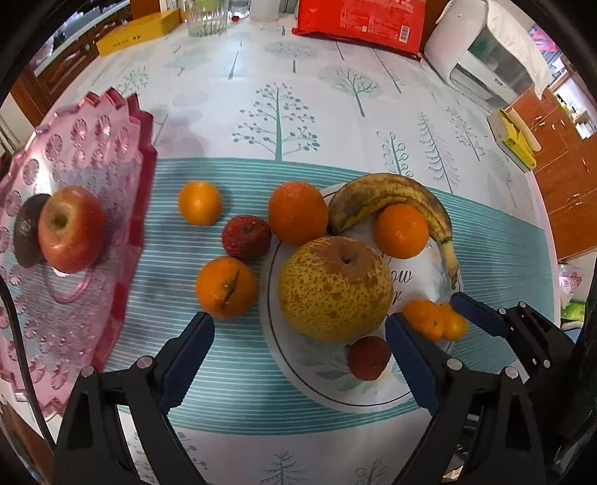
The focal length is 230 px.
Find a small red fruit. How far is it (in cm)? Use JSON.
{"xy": [245, 234], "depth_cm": 14.8}
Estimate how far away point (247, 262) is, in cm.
16.7
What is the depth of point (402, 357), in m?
0.088
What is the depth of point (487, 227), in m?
0.230
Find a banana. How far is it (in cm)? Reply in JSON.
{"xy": [365, 194], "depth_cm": 16.8}
